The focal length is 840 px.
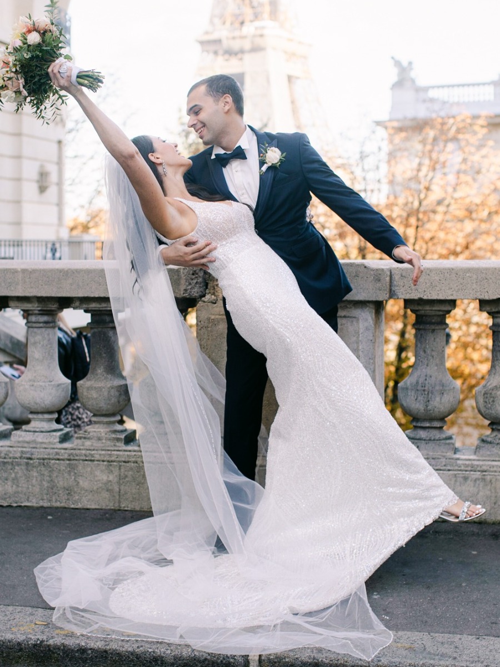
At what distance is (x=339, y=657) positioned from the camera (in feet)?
9.72

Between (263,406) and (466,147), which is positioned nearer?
(263,406)

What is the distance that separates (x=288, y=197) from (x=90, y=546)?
6.09 ft

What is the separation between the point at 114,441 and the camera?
4625mm

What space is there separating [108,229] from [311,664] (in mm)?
2029

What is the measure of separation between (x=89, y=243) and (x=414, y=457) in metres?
19.7

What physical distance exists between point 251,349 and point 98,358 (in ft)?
3.55

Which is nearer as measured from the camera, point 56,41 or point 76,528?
point 56,41

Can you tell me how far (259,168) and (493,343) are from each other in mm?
1521

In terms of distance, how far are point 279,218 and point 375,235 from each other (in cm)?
45

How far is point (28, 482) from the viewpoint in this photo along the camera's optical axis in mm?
4633

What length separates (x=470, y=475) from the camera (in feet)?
14.0

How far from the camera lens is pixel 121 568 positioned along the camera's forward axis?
367 centimetres

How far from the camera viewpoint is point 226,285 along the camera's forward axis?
3820 mm

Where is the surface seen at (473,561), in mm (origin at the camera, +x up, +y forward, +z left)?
(-1030, 3816, -1010)

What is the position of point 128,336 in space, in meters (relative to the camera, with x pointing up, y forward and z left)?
(-0.01, 3.84, 0.55)

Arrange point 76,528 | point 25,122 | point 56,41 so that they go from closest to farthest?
point 56,41 < point 76,528 < point 25,122

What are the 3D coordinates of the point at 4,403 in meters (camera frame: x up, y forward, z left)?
(-0.48, 5.77, 1.68)

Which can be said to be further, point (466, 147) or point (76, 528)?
point (466, 147)

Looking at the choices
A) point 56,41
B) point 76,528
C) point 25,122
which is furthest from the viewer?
point 25,122

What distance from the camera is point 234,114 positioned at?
12.8 ft

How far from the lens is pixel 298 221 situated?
3963 millimetres

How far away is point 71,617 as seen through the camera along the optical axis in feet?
10.7
